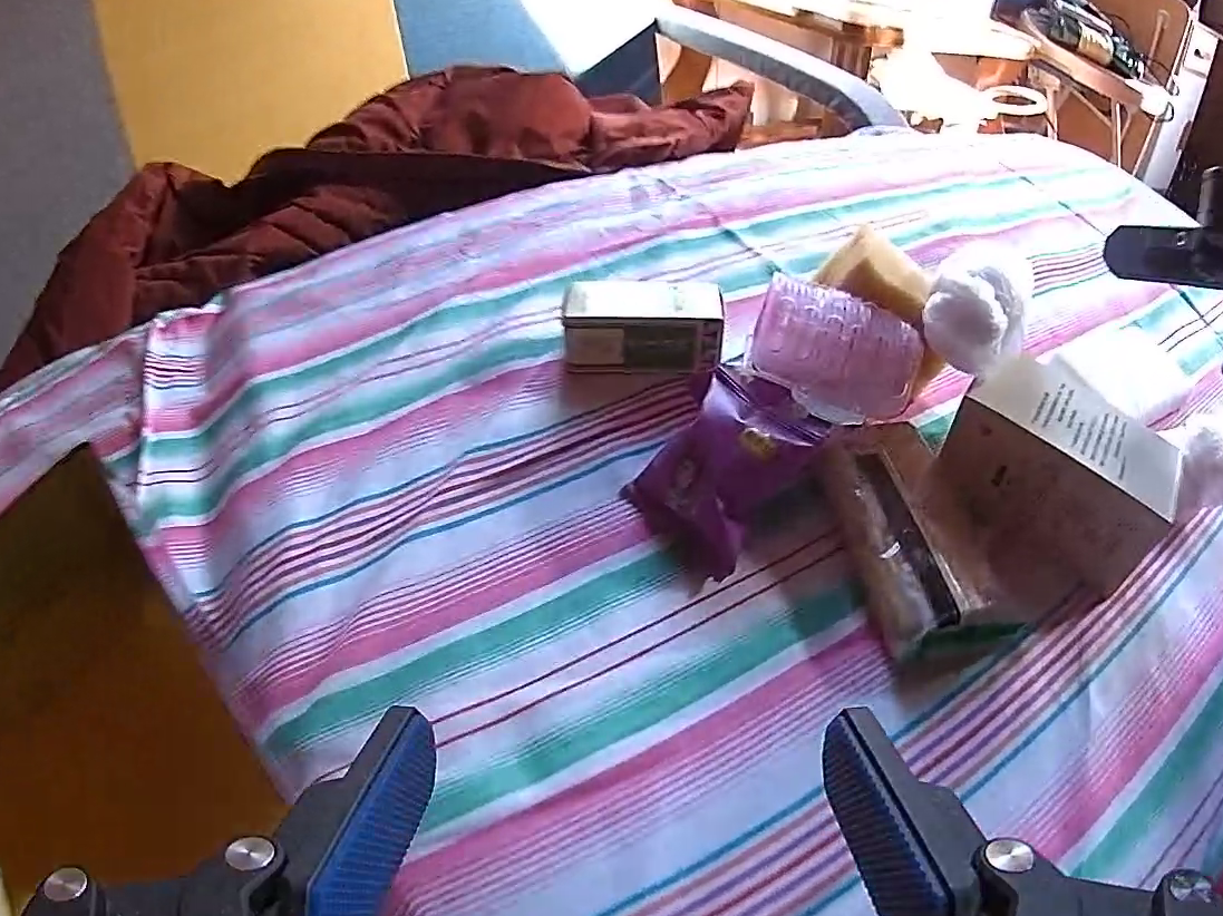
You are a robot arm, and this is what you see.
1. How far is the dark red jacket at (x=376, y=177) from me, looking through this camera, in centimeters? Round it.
45 cm.
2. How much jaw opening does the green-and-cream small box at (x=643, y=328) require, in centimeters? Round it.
4 cm.
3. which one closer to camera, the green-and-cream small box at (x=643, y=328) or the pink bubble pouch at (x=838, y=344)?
The pink bubble pouch.
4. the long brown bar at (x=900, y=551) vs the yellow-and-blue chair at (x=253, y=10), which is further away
The yellow-and-blue chair.
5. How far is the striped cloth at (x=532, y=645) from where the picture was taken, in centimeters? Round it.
23 cm.
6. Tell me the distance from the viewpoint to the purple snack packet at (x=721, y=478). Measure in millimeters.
236 mm.
